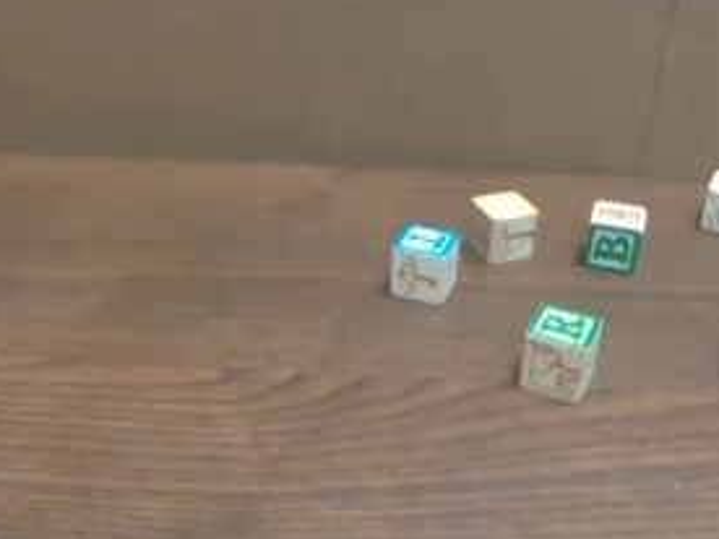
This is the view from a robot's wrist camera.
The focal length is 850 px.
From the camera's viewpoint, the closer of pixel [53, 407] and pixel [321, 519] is pixel [321, 519].
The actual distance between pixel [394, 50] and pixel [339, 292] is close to 22 centimeters.
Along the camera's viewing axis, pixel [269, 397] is 39 centimeters out.
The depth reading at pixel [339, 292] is 47 centimeters.
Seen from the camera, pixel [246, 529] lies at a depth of 32 centimeters.
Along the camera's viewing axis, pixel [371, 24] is 60 centimeters out.
